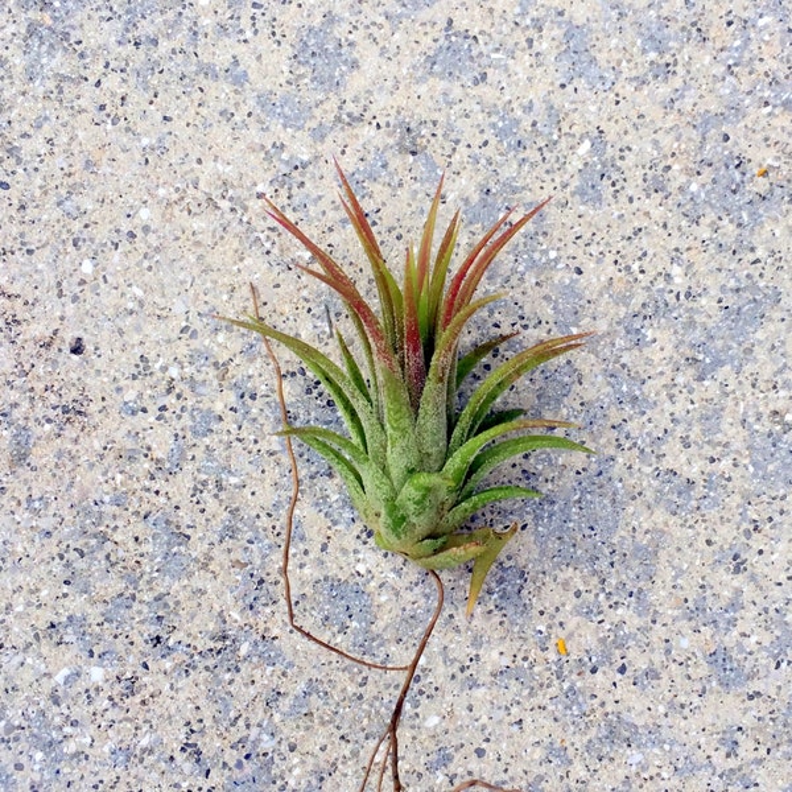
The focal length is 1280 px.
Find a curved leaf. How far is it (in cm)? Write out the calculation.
Location: (504, 382)
Edges: (449, 442), (589, 333)
Apparent span = √((589 - 449)² + (442 - 333)²) = 177 px
Physical span ≈ 3.2 cm
Depth = focal length · physical span / apparent span = 1280 · 3.2 / 177 = 23.1 cm
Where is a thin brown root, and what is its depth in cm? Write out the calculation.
Location: (292, 519)
Edges: (250, 284), (331, 651)
Apparent span = √((331 - 250)² + (651 - 284)²) = 376 px
Physical span ≈ 7.4 cm
Depth = focal length · physical span / apparent span = 1280 · 7.4 / 376 = 25.2 cm
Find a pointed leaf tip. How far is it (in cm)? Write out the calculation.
Location: (486, 562)
Edges: (465, 611), (512, 523)
Apparent span = √((512 - 465)² + (611 - 523)²) = 100 px
Physical span ≈ 1.9 cm
Depth = focal length · physical span / apparent span = 1280 · 1.9 / 100 = 24.3 cm
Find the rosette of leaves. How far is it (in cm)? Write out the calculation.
Location: (420, 395)
Edges: (337, 165), (467, 609)
Apparent span = √((467 - 337)² + (609 - 165)²) = 463 px
Physical span ≈ 8.3 cm
Depth = focal length · physical span / apparent span = 1280 · 8.3 / 463 = 22.9 cm
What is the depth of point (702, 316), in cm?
24.8
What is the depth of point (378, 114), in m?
0.25
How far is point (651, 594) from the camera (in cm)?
24.7
